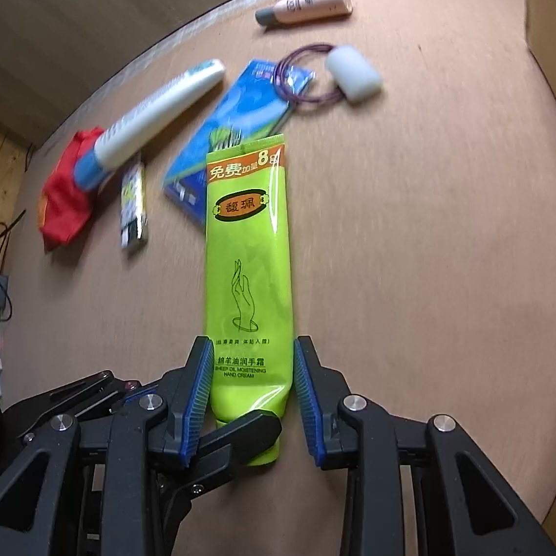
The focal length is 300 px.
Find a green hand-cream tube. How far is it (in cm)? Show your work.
Location: (248, 271)
Endpoints: (204, 282), (291, 278)
Size in the image = √((291 - 204)² + (282 - 278)²) = 87 px
Actual size ≈ 4.0 cm
Depth = focal length · actual size / size in the image = 300 · 4.0 / 87 = 13.8 cm
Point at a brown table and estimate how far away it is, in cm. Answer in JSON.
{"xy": [446, 246], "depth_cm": 10.1}
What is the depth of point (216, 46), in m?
0.210
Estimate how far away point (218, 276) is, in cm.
13.5
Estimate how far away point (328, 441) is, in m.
0.067
